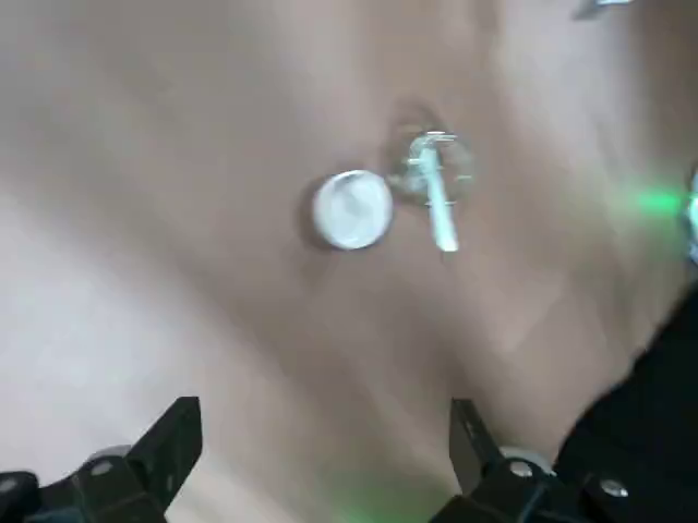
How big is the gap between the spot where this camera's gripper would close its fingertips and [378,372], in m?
0.401

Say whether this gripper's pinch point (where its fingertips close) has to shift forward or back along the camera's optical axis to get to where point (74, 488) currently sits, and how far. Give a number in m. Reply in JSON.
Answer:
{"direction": "back", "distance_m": 0.066}

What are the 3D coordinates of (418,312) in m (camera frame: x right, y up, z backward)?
(0.088, -0.058, -0.553)

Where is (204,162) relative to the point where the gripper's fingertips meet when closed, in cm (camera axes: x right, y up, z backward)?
(-12.8, 14.8, -23.6)

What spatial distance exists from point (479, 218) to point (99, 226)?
0.438 meters

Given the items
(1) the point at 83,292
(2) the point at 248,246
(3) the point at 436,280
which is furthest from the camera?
(3) the point at 436,280

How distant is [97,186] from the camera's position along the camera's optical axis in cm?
35.7

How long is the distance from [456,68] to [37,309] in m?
0.495

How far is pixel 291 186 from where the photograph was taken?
0.436 meters

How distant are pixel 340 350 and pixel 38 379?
0.299m

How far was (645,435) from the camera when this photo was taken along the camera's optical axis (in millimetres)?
743

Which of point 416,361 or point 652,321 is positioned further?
point 652,321

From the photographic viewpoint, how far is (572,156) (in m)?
0.622

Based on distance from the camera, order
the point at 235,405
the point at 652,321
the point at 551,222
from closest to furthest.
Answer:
the point at 235,405
the point at 551,222
the point at 652,321

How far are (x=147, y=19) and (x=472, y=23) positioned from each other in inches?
13.82

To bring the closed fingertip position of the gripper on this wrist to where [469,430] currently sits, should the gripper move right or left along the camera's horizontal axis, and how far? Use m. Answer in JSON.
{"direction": "right", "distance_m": 0.041}

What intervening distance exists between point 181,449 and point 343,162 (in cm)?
37.3

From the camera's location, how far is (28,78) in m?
0.321

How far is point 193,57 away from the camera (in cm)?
36.8

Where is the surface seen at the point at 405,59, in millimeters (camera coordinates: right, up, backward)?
(59, 228, -461)

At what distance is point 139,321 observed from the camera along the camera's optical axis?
1.305 feet

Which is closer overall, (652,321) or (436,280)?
(436,280)

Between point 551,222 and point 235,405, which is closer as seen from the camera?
point 235,405

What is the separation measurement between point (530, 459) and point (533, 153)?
1.743 feet

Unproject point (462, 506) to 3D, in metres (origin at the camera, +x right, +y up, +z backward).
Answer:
(0.020, -0.044, -0.077)

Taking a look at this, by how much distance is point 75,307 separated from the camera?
1.217 feet

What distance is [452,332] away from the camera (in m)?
0.589
